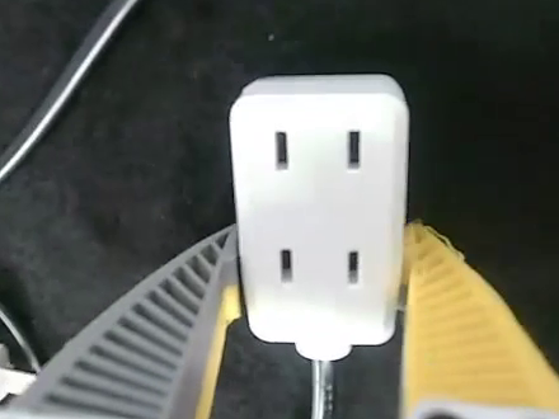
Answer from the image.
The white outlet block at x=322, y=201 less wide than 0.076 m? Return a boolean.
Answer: True
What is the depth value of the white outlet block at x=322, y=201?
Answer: 10.4 cm
